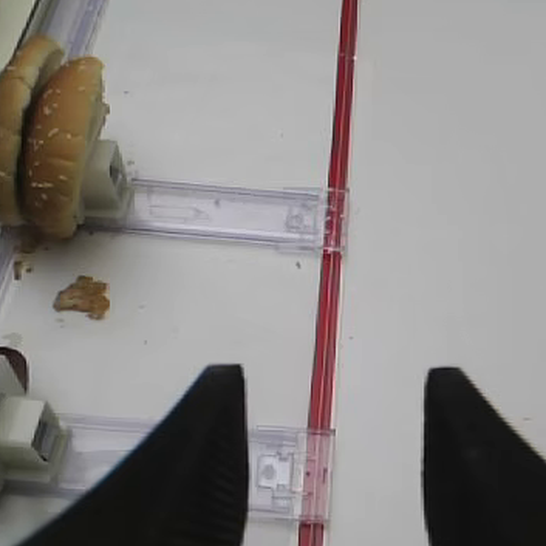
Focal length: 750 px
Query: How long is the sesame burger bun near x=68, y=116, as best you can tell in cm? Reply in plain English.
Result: 8.0 centimeters end to end.
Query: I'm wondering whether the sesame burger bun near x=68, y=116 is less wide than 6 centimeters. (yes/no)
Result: yes
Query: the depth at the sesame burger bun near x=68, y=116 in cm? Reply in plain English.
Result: About 32.1 centimeters.
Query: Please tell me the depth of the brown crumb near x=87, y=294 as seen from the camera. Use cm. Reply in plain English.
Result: That's 36.9 centimeters.
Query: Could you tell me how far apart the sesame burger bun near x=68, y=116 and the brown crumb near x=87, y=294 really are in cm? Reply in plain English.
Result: The distance is about 9.4 centimeters.
